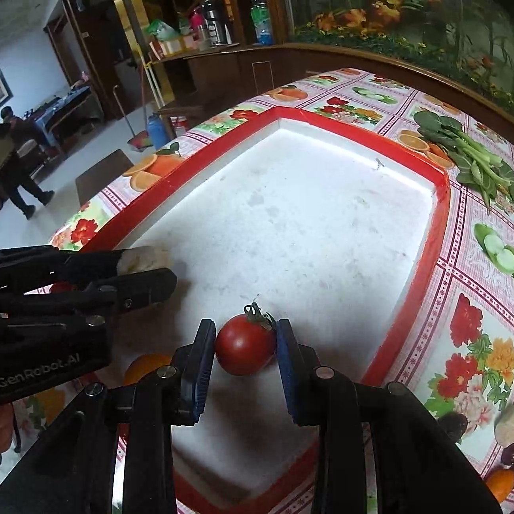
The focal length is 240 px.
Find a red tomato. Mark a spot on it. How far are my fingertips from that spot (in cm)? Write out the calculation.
Where the fingertips would meet: at (243, 330), depth: about 12.9 cm
Red tomato: at (244, 343), depth: about 10.2 cm
Forward = object depth - fingertip depth = 10.2 - 12.9 = -2.7 cm
Right of the fingertips: about 0.0 cm
Down from the fingertips: about -0.2 cm
Total distance = sqrt(forward^2 + right^2 + down^2) = sqrt((-2.7)^2 + 0.0^2 + (-0.2)^2) = 2.7 cm
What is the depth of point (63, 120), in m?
2.204
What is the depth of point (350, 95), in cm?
30.8
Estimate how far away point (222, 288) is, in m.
0.157
